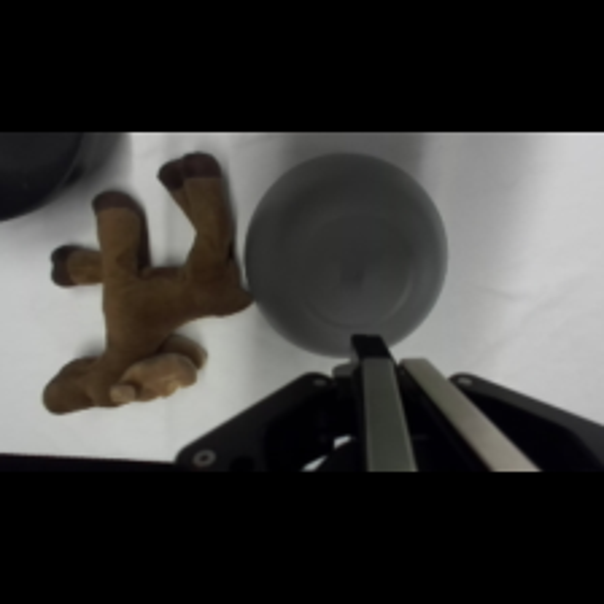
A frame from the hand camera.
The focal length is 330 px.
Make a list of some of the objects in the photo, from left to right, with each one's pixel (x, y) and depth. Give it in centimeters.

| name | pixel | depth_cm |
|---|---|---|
| black bowl | [33, 165] | 26.0 |
| brown plush toy | [144, 359] | 25.9 |
| gray bowl | [343, 246] | 22.8 |

